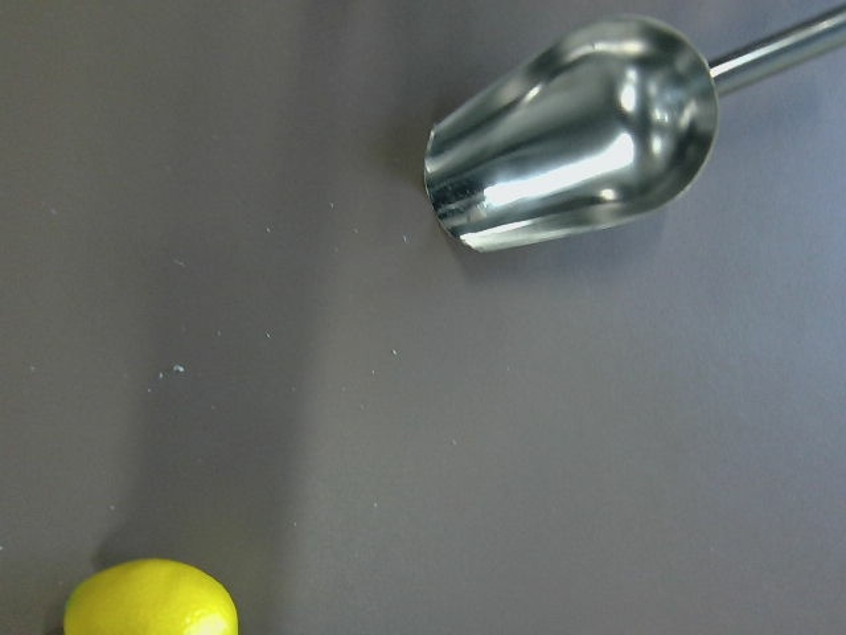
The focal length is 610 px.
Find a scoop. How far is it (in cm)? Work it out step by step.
Pixel: (574, 131)
Endpoints: (587, 27), (688, 185)
Apparent span = sqrt((688 - 587)**2 + (185 - 27)**2) = 188 px
Real span ~ 9.4 cm
Depth = focal length * real span / apparent span = 610 * 9.4 / 188 = 30.5 cm
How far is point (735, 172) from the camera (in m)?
0.35
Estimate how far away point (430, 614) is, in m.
0.35
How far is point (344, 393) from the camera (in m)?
0.34
